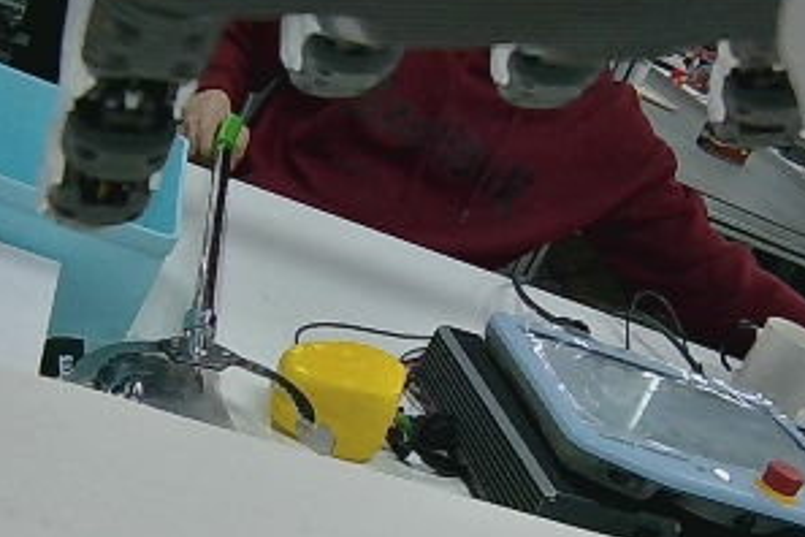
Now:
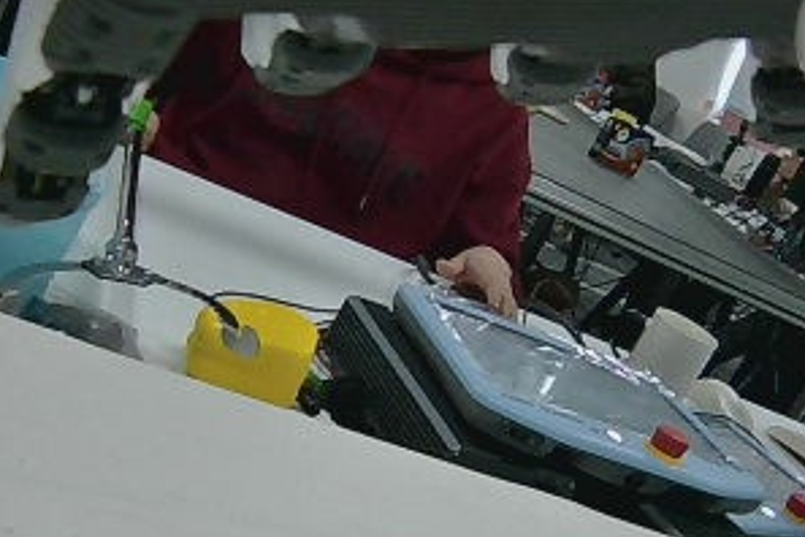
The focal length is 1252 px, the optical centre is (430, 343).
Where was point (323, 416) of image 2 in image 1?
[414, 459]
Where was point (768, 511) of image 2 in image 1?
out of view
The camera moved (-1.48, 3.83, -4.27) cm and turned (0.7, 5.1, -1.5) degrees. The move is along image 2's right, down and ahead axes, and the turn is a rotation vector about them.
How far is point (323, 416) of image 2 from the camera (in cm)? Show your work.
In image 1: (414, 459)
Lens distortion: small
Corrected for the turn = (414, 459) rotated by (-0.7, -5.1, 1.5) degrees = (299, 473)
Parallax in y = 473 - 416 = 57 px
Pixels from centre = 473 - 343 = 130 px
Depth = (focal length · move down - pixels from centre · move ahead) / parallax = (1252 · 3.83 - 130 · (-4.27)) / 57 = (4795.16 - (-555.1)) / 57 = 5350.26 / 57 = 93.9 cm
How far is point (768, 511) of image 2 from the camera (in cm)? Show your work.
In image 1: out of view, so can't triangulate
Estimated depth ≈ 120.1 cm
